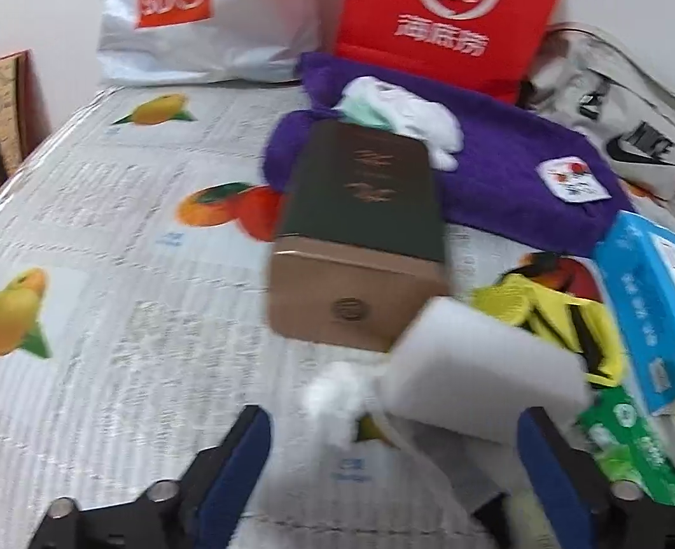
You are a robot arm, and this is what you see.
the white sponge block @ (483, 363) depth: 5.4 inches.
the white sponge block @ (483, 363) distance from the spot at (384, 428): 2.4 inches.
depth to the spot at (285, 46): 14.2 inches.
